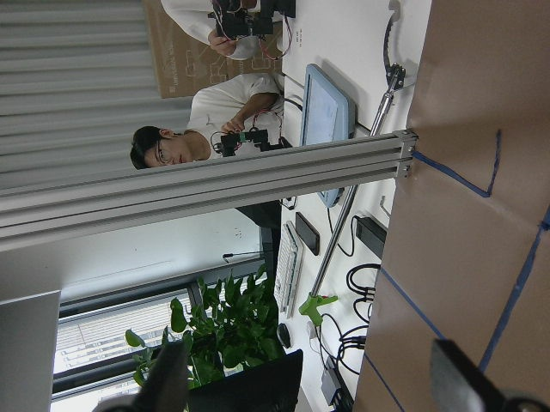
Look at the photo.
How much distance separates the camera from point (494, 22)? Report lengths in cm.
42.0 centimeters.
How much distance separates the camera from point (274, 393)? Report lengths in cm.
111.0 centimeters.
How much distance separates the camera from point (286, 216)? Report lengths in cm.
141.0 centimeters.
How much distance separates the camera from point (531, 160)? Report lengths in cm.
41.0 centimeters.
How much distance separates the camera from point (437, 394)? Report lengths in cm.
13.9 centimeters.
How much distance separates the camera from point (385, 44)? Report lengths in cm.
69.1 centimeters.
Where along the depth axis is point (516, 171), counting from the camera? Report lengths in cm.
42.9 centimeters.
